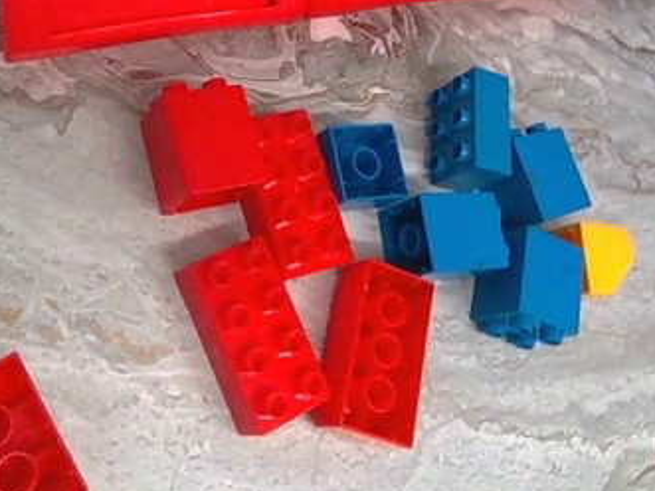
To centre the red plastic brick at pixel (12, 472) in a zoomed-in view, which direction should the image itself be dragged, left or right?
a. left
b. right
b.
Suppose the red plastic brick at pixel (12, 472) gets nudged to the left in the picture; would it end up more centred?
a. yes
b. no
b.
